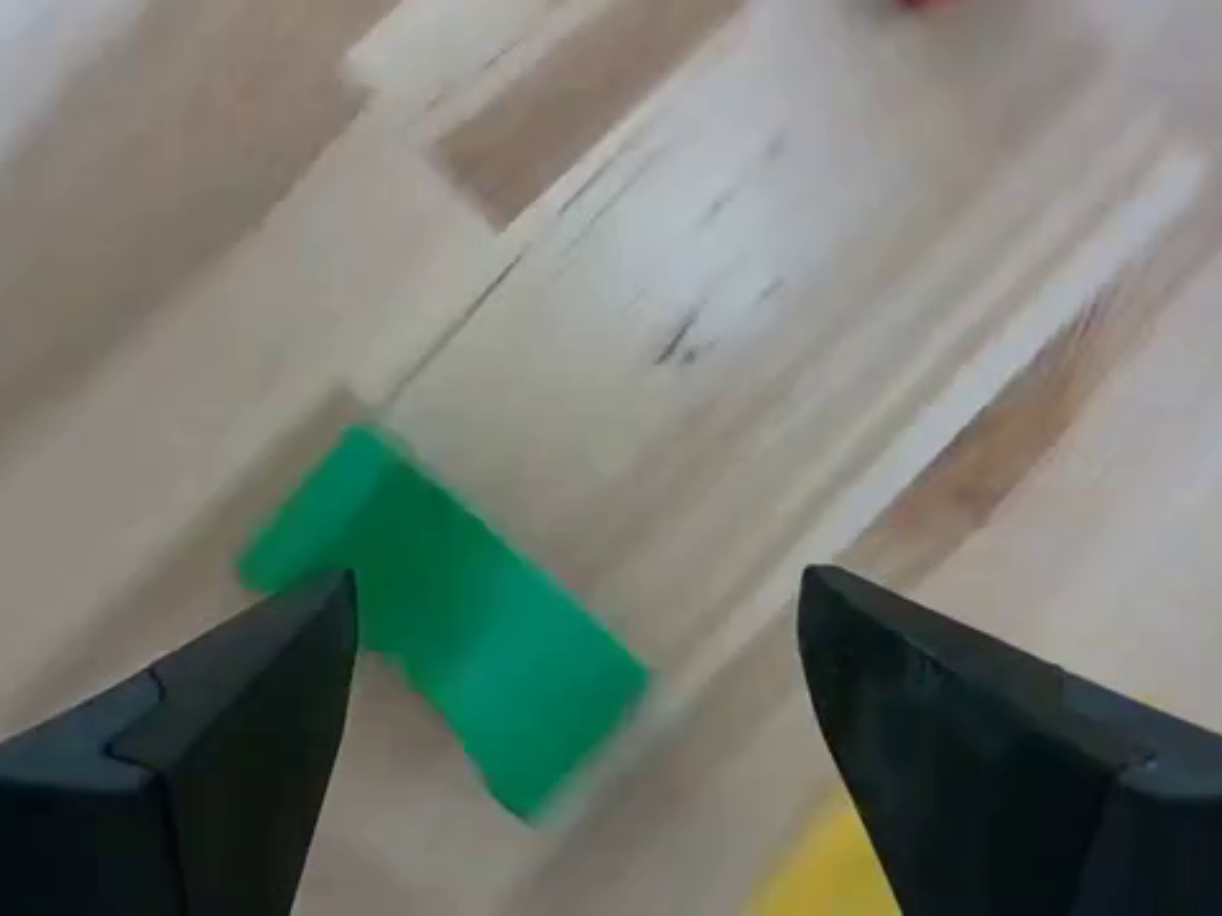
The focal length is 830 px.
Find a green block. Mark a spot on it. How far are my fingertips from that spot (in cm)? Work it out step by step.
Where the fingertips would meet: pixel (587, 608), depth ≈ 11.0 cm
Green block: pixel (508, 657), depth ≈ 14.1 cm
Ahead = object depth − fingertip depth = 14.1 − 11.0 = 3.1 cm
Right of the fingertips ≈ -1.0 cm
Down from the fingertips ≈ 1.4 cm
Straight-line distance = √(ahead² + right² + down²) = √(3.1² + (-1.0)² + 1.4²) = 3.5 cm
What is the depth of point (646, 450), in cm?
15.5
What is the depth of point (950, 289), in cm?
16.0
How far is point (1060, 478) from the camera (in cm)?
16.2
